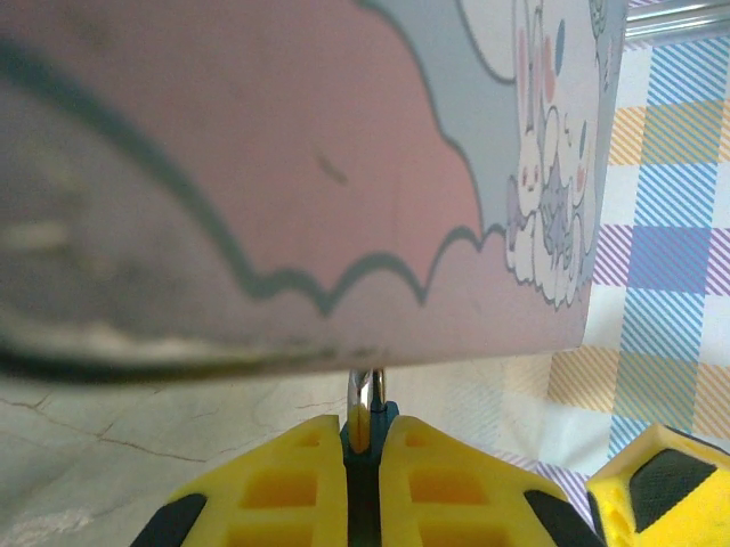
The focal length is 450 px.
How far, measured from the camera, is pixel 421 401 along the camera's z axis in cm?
22.6

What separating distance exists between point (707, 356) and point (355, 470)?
0.659 meters

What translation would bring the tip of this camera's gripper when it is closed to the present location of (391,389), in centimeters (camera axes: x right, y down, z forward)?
(1.4, 1.4, 10.2)

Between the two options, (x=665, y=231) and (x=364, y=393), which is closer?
(x=364, y=393)

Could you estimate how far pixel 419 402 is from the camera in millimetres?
223

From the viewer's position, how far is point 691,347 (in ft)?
1.862

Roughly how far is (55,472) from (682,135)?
0.761 m

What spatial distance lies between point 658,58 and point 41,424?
2.662ft

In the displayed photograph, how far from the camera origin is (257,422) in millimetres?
126

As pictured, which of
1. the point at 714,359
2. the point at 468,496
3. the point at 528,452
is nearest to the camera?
the point at 468,496

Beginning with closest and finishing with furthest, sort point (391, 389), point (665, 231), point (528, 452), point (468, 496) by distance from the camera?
1. point (468, 496)
2. point (391, 389)
3. point (528, 452)
4. point (665, 231)

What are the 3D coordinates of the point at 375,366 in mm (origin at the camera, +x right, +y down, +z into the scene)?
(3, 16, 80)

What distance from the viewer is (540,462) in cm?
63.4

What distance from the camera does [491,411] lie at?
34.5cm

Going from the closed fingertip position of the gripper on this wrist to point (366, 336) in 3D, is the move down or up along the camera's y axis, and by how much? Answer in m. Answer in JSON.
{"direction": "up", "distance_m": 0.025}

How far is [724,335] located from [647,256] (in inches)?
5.12

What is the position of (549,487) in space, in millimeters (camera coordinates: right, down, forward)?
(28, 31, 64)

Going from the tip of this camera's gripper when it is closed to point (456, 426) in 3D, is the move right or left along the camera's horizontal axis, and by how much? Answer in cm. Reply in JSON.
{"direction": "right", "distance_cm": 6.0}

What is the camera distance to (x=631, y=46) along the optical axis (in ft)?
2.136

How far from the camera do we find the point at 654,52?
638 millimetres

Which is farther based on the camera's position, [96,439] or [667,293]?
[667,293]

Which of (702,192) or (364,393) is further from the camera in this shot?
(702,192)

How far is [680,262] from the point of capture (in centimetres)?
58.7

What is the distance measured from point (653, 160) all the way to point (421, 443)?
70.1 cm

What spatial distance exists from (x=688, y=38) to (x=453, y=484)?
0.788m

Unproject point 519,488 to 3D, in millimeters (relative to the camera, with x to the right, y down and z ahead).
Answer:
(23, 30, 63)

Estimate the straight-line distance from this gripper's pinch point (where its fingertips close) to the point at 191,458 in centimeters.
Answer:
4.5
